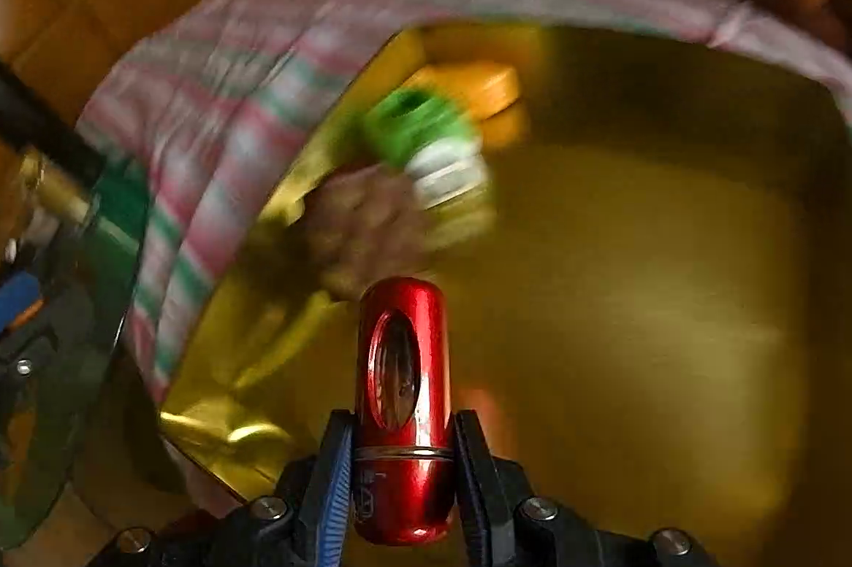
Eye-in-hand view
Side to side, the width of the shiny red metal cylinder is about 24 millimetres.
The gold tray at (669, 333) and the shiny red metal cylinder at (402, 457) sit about 135 millimetres from each other.
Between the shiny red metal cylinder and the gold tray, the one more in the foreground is the shiny red metal cylinder.
